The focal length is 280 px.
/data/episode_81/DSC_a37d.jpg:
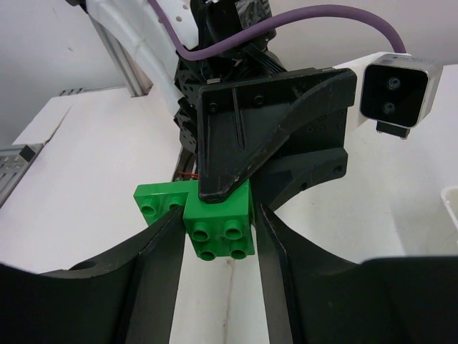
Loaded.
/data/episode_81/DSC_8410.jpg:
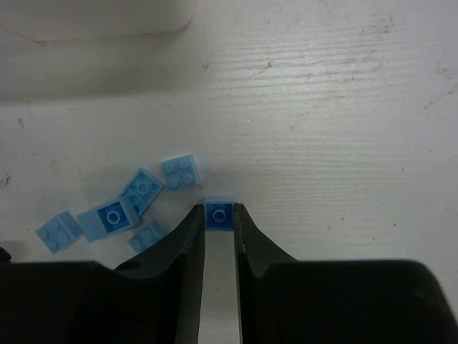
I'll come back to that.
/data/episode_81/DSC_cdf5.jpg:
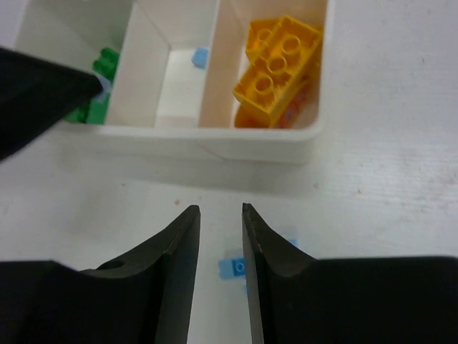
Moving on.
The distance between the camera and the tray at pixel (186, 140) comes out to 179 mm.
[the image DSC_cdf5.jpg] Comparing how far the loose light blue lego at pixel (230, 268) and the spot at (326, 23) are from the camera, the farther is the loose light blue lego at pixel (230, 268).
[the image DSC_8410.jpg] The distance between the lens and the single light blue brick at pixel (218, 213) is 151 mm.
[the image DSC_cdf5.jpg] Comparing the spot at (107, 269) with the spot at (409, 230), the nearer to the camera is the spot at (107, 269).
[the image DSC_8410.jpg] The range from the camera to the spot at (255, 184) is 154 mm.
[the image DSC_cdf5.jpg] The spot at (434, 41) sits 223 mm from the camera.
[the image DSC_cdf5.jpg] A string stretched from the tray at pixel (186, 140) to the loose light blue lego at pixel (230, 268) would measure 111 mm.
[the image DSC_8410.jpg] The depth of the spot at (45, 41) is 144 mm.
